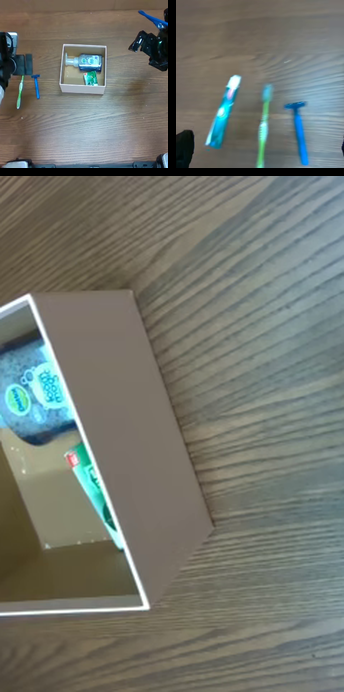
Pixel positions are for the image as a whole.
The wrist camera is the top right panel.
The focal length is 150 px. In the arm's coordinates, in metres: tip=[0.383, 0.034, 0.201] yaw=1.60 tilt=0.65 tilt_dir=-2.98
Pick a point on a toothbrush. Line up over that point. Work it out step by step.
Toothbrush: at (265, 116)
Spot straight below the gripper: (280, 121)
Error right in the image ~ -0.030 m
Error up in the image ~ 0.009 m
Image right, in the arm's axes = (cos(yaw), sin(yaw)) = (cos(1.60), sin(1.60)) = (-0.029, 1.000)
Image up, in the arm's axes = (-sin(yaw), cos(yaw)) = (-1.000, -0.029)
Move = error right * image right + error up * image up = -0.030 * (-0.029, 1.000) + 0.009 * (-1.000, -0.029) = (-0.008, -0.030) m
New position = tip + move = (0.383, 0.034) + (-0.008, -0.030) = (0.375, 0.004) m
Distance to move = sqrt((-0.008)**2 + (-0.030)**2) = 0.031 m
Lined up before the move (within 0.02 m)? 0.031 >= 0.02, so no
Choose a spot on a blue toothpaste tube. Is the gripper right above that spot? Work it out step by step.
Blue toothpaste tube: at (223, 112)
Spot straight below the gripper: (280, 121)
Error right in the image ~ -0.112 m
Error up in the image ~ 0.016 m
Image right, in the arm's axes = (cos(yaw), sin(yaw)) = (cos(1.60), sin(1.60)) = (-0.029, 1.000)
Image up, in the arm's axes = (-sin(yaw), cos(yaw)) = (-1.000, -0.029)
Move = error right * image right + error up * image up = -0.112 * (-0.029, 1.000) + 0.016 * (-1.000, -0.029) = (-0.013, -0.112) m
New position = tip + move = (0.383, 0.034) + (-0.013, -0.112) = (0.370, -0.078) m
Distance to move = sqrt((-0.013)**2 + (-0.112)**2) = 0.113 m
Lined up (within 0.02 m)? 0.113 >= 0.02, so no
